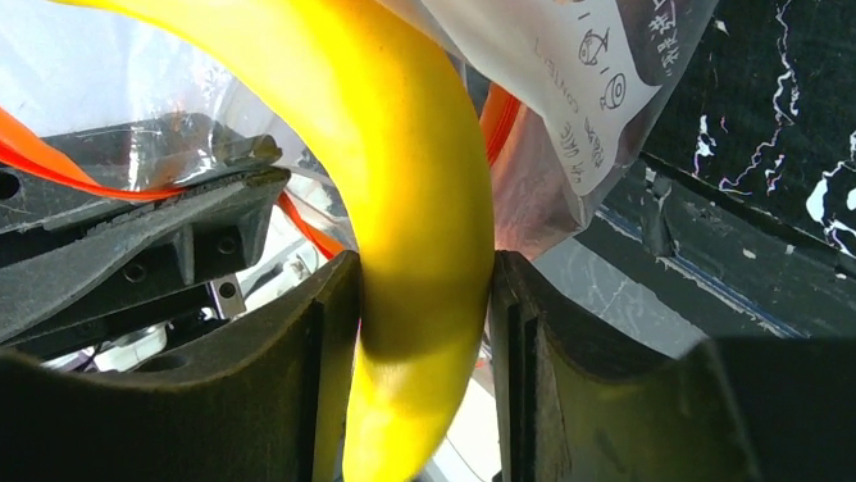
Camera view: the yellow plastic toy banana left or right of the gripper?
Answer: left
